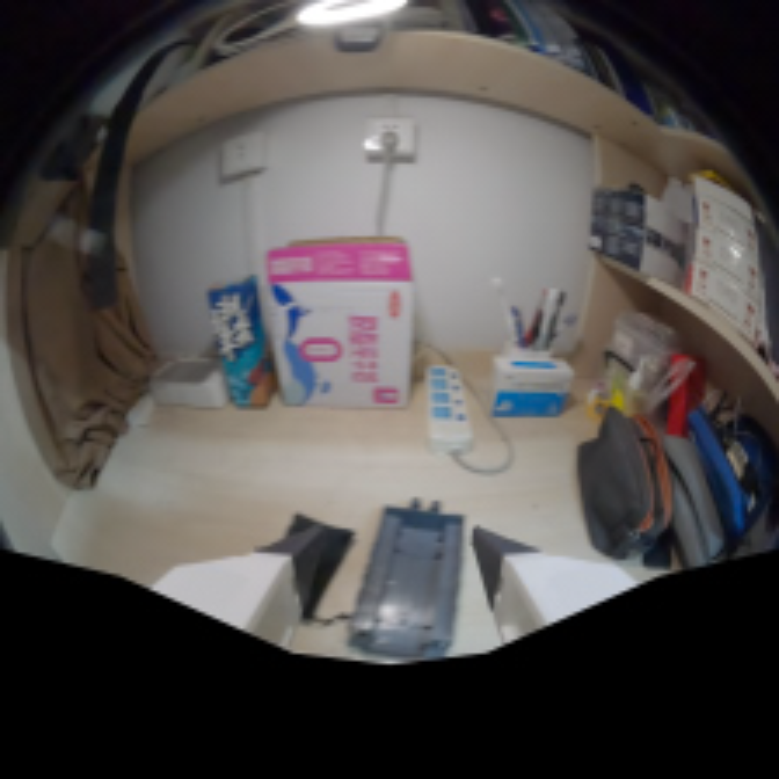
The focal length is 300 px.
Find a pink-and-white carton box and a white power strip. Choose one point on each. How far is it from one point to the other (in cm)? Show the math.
Pink-and-white carton box: at (339, 325), depth ≈ 44.9 cm
White power strip: at (450, 408), depth ≈ 48.7 cm
Offset across the image ≈ 21.7 cm
Depth offset = 48.7 − 44.9 = 3.8 cm
Total distance = √(offset across the image² + depth offset²) = √(21.7² + 3.8²) = 22.0 cm
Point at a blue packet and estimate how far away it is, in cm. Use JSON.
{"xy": [241, 342], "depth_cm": 45.4}
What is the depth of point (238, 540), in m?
0.307
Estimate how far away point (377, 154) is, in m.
0.446
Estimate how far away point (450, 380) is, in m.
0.558
